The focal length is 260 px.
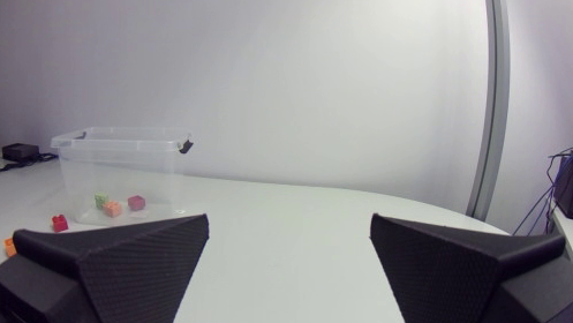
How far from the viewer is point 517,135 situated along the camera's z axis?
0.742 metres

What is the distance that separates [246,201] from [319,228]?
0.689ft

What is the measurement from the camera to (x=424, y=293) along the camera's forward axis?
61mm

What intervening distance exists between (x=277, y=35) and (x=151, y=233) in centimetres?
76.5

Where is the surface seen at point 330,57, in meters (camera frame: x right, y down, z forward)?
(0.130, -0.310, 0.730)

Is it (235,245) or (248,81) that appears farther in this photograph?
(248,81)

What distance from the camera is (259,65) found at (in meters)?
0.741

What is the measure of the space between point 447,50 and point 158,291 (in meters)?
0.958

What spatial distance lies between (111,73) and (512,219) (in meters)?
1.737

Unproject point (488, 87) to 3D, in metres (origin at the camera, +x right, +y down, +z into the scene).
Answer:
(0.545, -0.198, 0.534)

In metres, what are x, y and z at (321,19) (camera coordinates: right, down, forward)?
(0.102, -0.428, 0.702)

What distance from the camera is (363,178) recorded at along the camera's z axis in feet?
2.677

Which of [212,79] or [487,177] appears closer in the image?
[487,177]

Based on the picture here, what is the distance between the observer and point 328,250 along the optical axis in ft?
1.462

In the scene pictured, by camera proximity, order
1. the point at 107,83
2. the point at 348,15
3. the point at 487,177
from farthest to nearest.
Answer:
the point at 107,83 → the point at 348,15 → the point at 487,177

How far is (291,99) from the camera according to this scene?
76.4 cm

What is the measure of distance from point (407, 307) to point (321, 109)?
2.399ft

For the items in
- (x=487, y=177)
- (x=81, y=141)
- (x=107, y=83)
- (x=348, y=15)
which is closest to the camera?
(x=81, y=141)

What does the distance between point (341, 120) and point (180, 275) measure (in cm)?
74.4

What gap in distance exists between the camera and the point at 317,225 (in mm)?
545

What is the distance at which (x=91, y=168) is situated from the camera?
38.5cm

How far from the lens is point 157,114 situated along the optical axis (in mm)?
782
